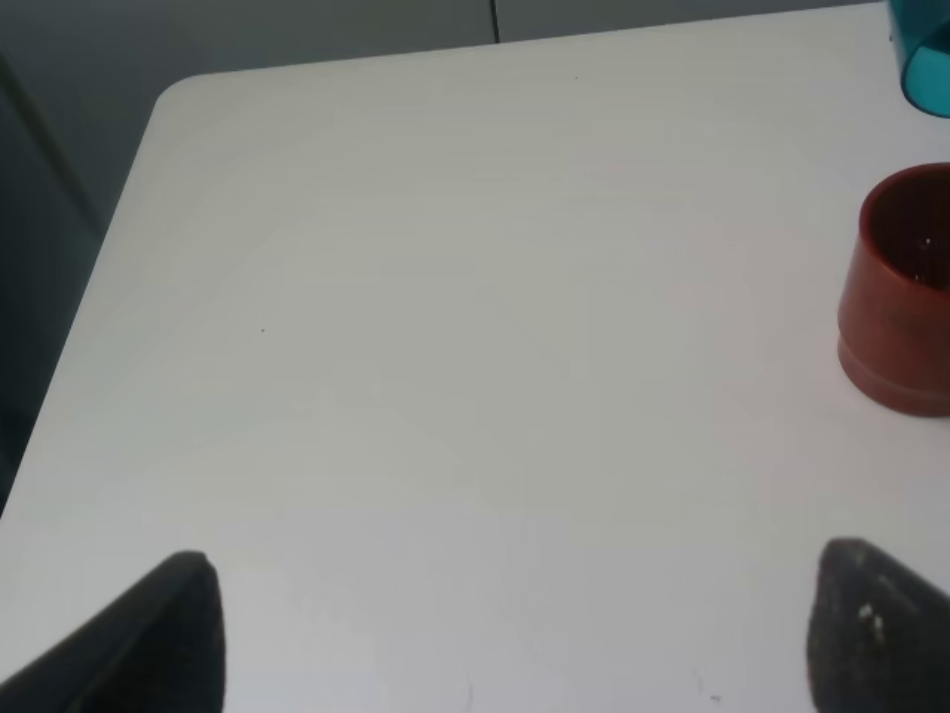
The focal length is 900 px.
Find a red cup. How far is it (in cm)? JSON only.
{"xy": [901, 290], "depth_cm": 37.1}
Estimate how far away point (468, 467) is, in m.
0.433
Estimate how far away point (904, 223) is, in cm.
41.8
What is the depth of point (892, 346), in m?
0.396
